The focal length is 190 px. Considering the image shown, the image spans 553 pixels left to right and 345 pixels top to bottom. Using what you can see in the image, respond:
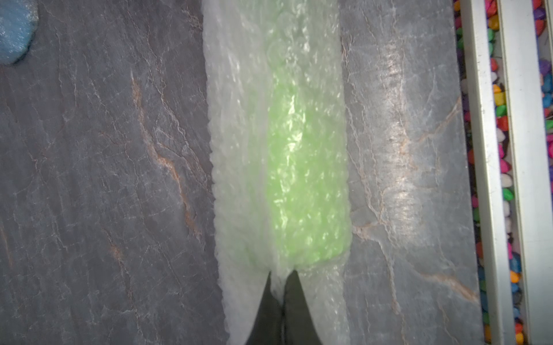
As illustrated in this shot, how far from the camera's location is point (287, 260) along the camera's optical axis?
0.092 meters

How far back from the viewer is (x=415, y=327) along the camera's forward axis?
0.513ft

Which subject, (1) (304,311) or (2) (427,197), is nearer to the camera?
(1) (304,311)

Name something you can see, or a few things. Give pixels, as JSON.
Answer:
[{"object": "green glass", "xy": [301, 179]}]

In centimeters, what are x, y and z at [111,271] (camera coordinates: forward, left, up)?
(21.6, 18.6, -10.6)

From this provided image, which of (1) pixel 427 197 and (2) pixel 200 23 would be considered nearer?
(1) pixel 427 197

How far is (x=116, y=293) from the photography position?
21.5 centimetres

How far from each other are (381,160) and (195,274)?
202mm

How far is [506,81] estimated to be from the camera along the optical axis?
0.144m

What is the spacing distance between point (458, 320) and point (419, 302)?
0.029m

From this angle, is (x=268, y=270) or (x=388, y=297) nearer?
(x=268, y=270)

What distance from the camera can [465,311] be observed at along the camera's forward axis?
14.9 centimetres

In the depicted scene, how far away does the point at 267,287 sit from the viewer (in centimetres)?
7.9

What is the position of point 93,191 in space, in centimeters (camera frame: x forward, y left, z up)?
(21.9, 20.9, -2.3)

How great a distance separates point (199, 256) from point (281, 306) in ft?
0.491

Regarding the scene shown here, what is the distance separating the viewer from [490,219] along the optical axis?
14.7 cm

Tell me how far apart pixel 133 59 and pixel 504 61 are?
1.084ft

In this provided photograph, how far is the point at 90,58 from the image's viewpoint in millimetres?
216
